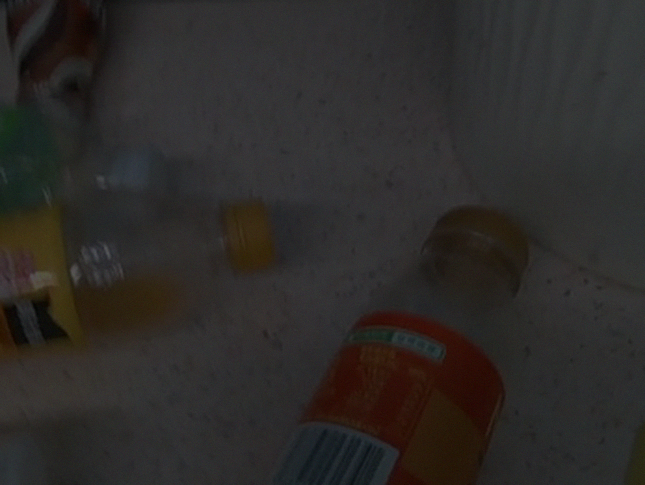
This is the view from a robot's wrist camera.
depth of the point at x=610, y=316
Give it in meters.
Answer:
0.314 m
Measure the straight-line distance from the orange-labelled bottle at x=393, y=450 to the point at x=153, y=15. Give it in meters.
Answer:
0.359 m
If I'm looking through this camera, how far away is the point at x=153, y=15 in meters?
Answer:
0.473 m
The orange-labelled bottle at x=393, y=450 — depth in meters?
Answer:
0.216 m
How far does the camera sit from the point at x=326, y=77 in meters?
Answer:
0.425 m
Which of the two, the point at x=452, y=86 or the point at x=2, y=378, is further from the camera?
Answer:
The point at x=452, y=86
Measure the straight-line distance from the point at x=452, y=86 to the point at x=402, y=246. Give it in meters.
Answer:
0.086 m
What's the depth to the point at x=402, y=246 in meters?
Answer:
0.340 m
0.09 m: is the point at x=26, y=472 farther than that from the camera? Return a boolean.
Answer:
True
